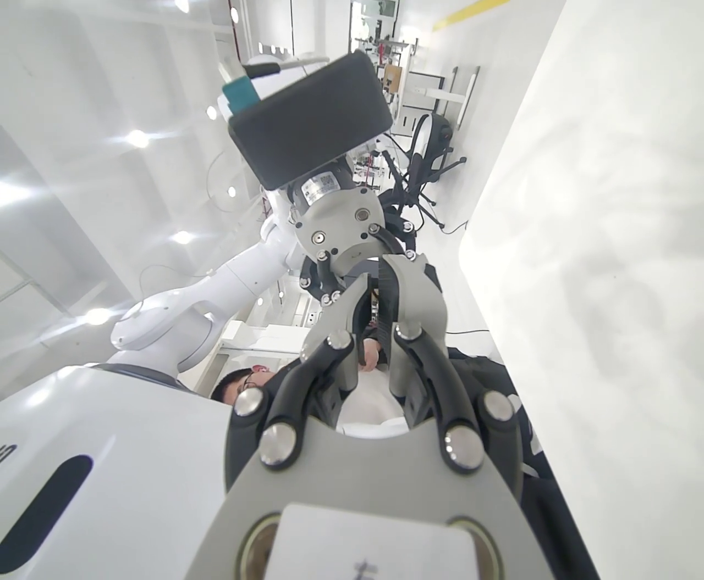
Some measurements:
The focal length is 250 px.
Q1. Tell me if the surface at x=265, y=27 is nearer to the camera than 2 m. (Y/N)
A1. N

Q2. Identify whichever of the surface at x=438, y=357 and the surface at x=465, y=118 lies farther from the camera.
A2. the surface at x=465, y=118

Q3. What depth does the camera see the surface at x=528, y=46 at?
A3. approx. 1.53 m

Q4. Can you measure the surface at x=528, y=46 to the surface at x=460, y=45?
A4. approx. 1.49 m

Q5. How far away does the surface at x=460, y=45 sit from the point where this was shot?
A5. approx. 2.63 m

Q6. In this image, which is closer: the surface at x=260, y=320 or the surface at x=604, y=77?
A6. the surface at x=604, y=77

